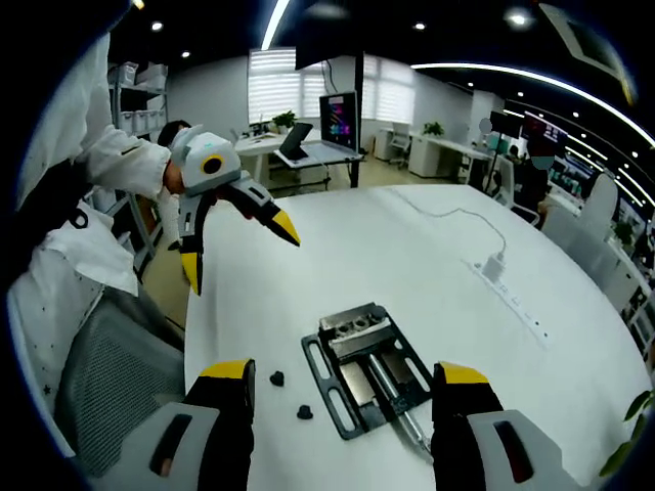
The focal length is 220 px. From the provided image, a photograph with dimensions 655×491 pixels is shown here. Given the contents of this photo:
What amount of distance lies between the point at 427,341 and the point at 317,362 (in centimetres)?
16.1

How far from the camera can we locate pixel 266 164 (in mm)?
2503

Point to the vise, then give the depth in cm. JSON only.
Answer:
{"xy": [363, 363], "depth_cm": 23.9}

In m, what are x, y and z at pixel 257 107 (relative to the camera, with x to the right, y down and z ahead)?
(-1.481, -2.858, 3.134)

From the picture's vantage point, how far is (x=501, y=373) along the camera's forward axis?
0.748 feet

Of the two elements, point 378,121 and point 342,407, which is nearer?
point 342,407

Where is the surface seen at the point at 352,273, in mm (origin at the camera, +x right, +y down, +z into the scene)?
(29, 24, 398)

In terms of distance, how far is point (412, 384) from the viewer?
8.47 inches

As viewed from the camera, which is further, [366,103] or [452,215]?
[366,103]

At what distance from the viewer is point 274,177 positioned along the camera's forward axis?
3.05 meters

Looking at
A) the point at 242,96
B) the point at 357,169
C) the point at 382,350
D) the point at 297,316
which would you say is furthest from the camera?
the point at 242,96

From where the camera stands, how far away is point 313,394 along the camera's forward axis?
227mm

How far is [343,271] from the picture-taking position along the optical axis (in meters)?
0.40

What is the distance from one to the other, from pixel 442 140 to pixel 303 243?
12.781ft

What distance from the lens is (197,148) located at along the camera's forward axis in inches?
7.10

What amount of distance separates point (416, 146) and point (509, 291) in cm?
353.4

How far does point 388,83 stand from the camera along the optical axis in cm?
333.6

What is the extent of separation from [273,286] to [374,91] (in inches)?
186.51

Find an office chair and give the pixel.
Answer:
(114, 400)
